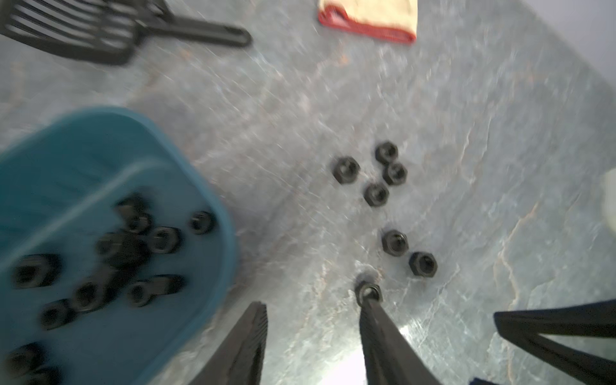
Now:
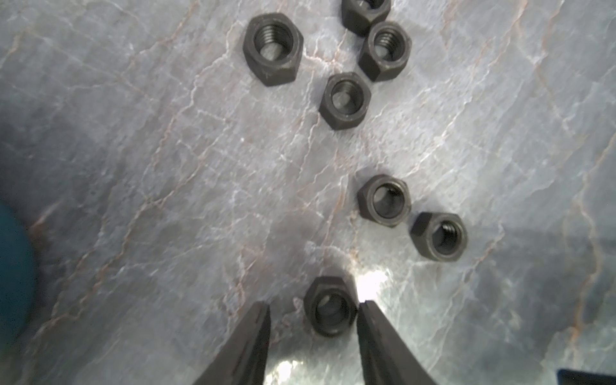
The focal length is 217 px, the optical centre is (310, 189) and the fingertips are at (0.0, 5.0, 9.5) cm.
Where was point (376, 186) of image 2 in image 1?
[391, 236]
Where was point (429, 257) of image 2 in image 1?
[418, 275]
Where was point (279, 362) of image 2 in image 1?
[340, 324]
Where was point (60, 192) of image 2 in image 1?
[246, 223]
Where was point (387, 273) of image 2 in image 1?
[397, 283]
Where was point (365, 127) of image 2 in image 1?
[386, 207]
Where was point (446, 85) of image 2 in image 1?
[425, 190]
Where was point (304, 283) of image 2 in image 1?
[354, 282]
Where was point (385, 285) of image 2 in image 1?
[395, 289]
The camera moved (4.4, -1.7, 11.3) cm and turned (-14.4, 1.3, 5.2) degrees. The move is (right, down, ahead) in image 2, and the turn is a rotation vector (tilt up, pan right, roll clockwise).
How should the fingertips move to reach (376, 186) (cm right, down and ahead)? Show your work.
Same point in image 1: (391, 236)
Lens distortion: small, but non-square pixels can throw off triangulation
Depth by eye ≈ 9.6 cm
Right of the camera = (x - centre x) * depth / focal length = (376 - 310) * 9.6 / 217 = 2.9 cm
Down from the camera = (y - centre y) * depth / focal length = (186 - 189) * 9.6 / 217 = -0.1 cm
From the fingertips = (right, down, depth) - fingertips = (2.9, -0.1, 9.6) - (0.0, 5.0, 9.5) = (2.9, -5.1, 0.1) cm
Would closing now pinch that exact spot? no
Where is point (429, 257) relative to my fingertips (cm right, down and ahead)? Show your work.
Same point in image 1: (418, 275)
Lens distortion: small, but non-square pixels can throw off triangulation
Depth by eye ≈ 10.1 cm
Right of the camera ≈ 5.6 cm
Down from the camera ≈ 3.0 cm
From the fingertips = (right, down, depth) - fingertips = (5.6, 3.0, 10.1) - (0.0, 5.0, 9.5) = (5.6, -2.0, 0.6) cm
Would closing now pinch that exact spot? no
